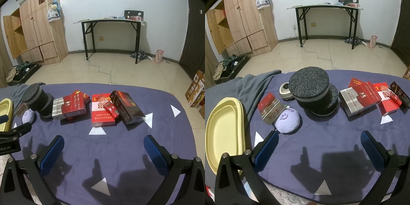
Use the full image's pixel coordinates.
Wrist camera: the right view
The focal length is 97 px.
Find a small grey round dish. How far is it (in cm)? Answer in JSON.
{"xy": [284, 91], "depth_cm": 23.4}
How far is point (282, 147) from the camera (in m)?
0.192
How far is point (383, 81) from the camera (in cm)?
27.0
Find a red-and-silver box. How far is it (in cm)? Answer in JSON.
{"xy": [269, 108], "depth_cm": 18.8}
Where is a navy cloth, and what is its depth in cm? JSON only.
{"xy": [328, 141], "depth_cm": 19.6}
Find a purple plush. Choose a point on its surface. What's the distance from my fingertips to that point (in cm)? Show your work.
Where the fingertips would meet: pixel (319, 128), depth ≈ 13.1 cm
Purple plush: pixel (287, 120), depth ≈ 19.7 cm
Ahead = object depth - fingertip depth = 19.7 - 13.1 = 6.6 cm
Right of the fingertips ≈ -6.7 cm
Down from the fingertips ≈ 0.2 cm
Total distance = √(ahead² + right² + down²) = √(6.6² + (-6.7)² + 0.2²) = 9.4 cm
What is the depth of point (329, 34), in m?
1.589
